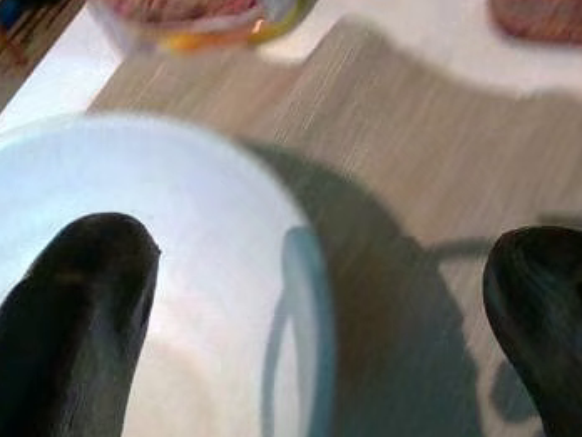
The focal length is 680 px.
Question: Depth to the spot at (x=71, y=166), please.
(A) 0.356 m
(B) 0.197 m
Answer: (B) 0.197 m

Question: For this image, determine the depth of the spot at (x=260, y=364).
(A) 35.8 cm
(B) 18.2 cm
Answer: (B) 18.2 cm

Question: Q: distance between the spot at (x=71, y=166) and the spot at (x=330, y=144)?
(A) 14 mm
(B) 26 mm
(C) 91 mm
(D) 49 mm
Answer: (C) 91 mm

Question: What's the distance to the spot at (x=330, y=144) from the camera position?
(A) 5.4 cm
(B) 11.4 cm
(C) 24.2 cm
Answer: (C) 24.2 cm

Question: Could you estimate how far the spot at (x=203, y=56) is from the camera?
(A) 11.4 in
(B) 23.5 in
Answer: (A) 11.4 in

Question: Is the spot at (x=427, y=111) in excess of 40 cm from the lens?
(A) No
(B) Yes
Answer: (A) No

